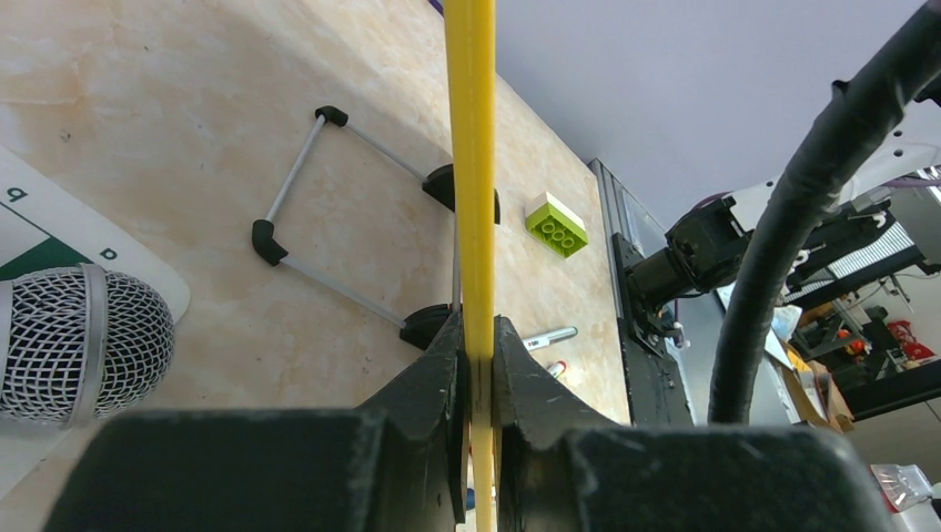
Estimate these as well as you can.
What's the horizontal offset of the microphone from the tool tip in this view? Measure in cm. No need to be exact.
Seen from the wrist camera, the microphone is offset from the fingertips by 11 cm to the left.

